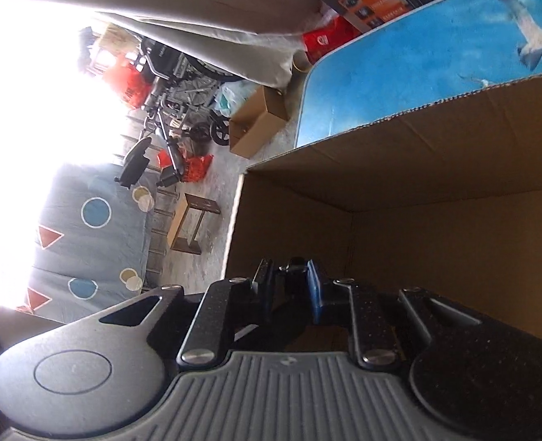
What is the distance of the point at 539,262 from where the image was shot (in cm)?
14.0

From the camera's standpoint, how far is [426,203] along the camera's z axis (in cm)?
21.6

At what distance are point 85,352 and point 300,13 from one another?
4.398 feet

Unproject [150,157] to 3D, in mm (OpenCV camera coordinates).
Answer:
(-815, -410, 1932)

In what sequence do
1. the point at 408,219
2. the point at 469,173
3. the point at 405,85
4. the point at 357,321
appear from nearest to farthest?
the point at 357,321
the point at 469,173
the point at 408,219
the point at 405,85

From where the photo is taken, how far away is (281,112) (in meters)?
1.297

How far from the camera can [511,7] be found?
16.1 cm

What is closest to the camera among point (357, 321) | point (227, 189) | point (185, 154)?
point (357, 321)

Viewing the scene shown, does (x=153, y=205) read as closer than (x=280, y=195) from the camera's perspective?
No

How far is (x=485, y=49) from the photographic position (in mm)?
188

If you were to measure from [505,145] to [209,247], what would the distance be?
1.623m

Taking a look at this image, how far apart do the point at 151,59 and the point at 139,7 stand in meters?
0.611

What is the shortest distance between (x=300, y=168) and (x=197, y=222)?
156.4 cm

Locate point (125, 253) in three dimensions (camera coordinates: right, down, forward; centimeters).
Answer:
(-109.4, 26.4, 212.0)

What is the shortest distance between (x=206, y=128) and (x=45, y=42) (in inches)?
55.20

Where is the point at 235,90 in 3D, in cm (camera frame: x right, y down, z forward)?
(-18.6, -65.6, 146.0)

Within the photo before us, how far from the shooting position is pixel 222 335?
0.070 m

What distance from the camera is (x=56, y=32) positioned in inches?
56.02

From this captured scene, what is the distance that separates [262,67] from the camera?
1.245 metres

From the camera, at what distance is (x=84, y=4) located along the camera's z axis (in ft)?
2.469

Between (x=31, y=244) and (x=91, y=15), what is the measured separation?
1644mm

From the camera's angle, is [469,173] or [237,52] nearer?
[469,173]

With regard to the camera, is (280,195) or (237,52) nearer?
(280,195)
